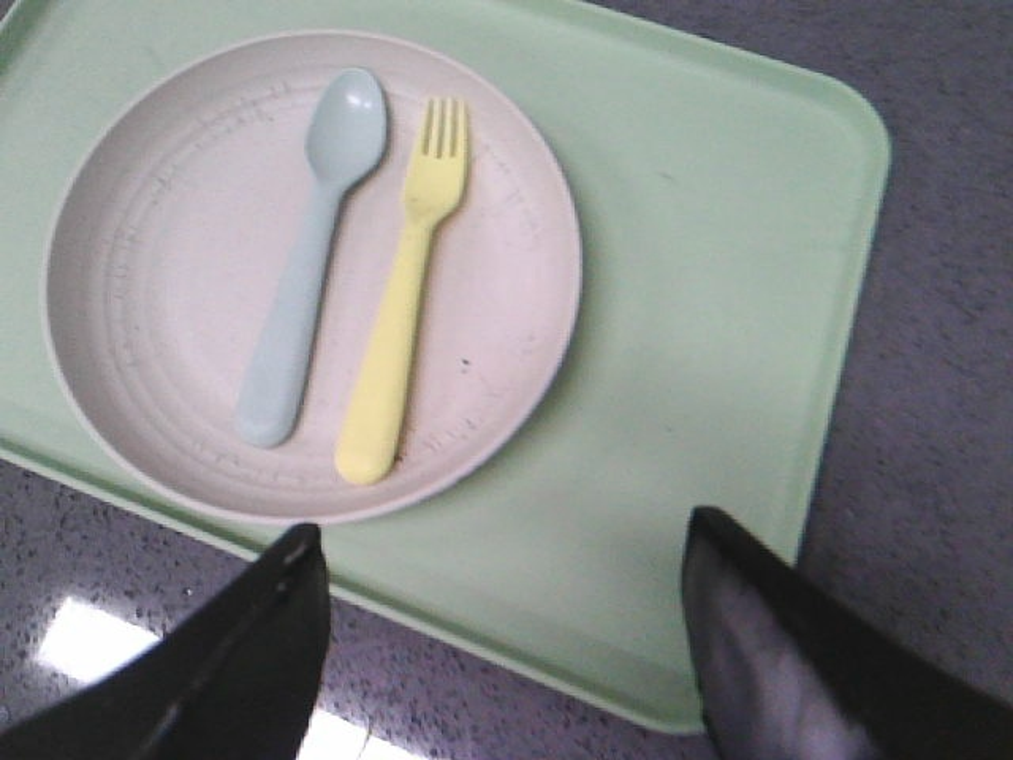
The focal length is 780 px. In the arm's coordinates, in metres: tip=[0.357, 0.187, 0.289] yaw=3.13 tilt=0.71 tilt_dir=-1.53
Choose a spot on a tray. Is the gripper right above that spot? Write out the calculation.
Tray: at (725, 170)
Going straight down, the gripper lands at: (541, 618)
Offset right in the picture ≈ 0.084 m
Offset up in the picture ≈ 0.180 m
Picture right, in the arm's axes = (cos(yaw), sin(yaw)) = (cos(3.13), sin(3.13)) = (-1.000, 0.012)
Picture up, in the arm's axes = (-sin(yaw), cos(yaw)) = (-0.012, -1.000)
Move = offset right × picture right + offset up × picture up = 0.084 × (-1.000, 0.012) + 0.180 × (-0.012, -1.000) = (-0.086, -0.179) m
New position = tip + move = (0.357, 0.187) + (-0.086, -0.179) = (0.271, 0.008) m
Distance to move = √((-0.086)² + (-0.179)²) = 0.199 m
Lined up (within 0.02 m)? 0.199 ≥ 0.02, so no
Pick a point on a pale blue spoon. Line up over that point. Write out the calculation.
Pale blue spoon: at (345, 141)
Going straight down, the gripper lands at: (541, 618)
Offset right in the picture ≈ -0.074 m
Offset up in the picture ≈ 0.187 m
Picture right, in the arm's axes = (cos(yaw), sin(yaw)) = (cos(3.13), sin(3.13)) = (-1.000, 0.012)
Picture up, in the arm's axes = (-sin(yaw), cos(yaw)) = (-0.012, -1.000)
Move = offset right × picture right + offset up × picture up = -0.074 × (-1.000, 0.012) + 0.187 × (-0.012, -1.000) = (0.072, -0.188) m
New position = tip + move = (0.357, 0.187) + (0.072, -0.188) = (0.429, -0.001) m
Distance to move = √(0.072² + (-0.188)²) = 0.201 m
Lined up already (within 0.02 m)? 0.201 ≥ 0.02, so no
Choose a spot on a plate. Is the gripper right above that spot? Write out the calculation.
Plate: at (178, 222)
Going straight down, the gripper lands at: (541, 618)
Offset right in the picture ≈ -0.141 m
Offset up in the picture ≈ 0.153 m
Picture right, in the arm's axes = (cos(yaw), sin(yaw)) = (cos(3.13), sin(3.13)) = (-1.000, 0.012)
Picture up, in the arm's axes = (-sin(yaw), cos(yaw)) = (-0.012, -1.000)
Move = offset right × picture right + offset up × picture up = -0.141 × (-1.000, 0.012) + 0.153 × (-0.012, -1.000) = (0.139, -0.155) m
New position = tip + move = (0.357, 0.187) + (0.139, -0.155) = (0.496, 0.032) m
Distance to move = √(0.139² + (-0.155)²) = 0.208 m
Lined up (within 0.02 m)? 0.208 ≥ 0.02, so no
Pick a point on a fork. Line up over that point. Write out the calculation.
Fork: at (437, 165)
Going straight down, the gripper lands at: (541, 618)
Offset right in the picture ≈ -0.037 m
Offset up in the picture ≈ 0.179 m
Picture right, in the arm's axes = (cos(yaw), sin(yaw)) = (cos(3.13), sin(3.13)) = (-1.000, 0.012)
Picture up, in the arm's axes = (-sin(yaw), cos(yaw)) = (-0.012, -1.000)
Move = offset right × picture right + offset up × picture up = -0.037 × (-1.000, 0.012) + 0.179 × (-0.012, -1.000) = (0.035, -0.179) m
New position = tip + move = (0.357, 0.187) + (0.035, -0.179) = (0.392, 0.008) m
Distance to move = √(0.035² + (-0.179)²) = 0.182 m
Lined up already (within 0.02 m)? 0.182 ≥ 0.02, so no
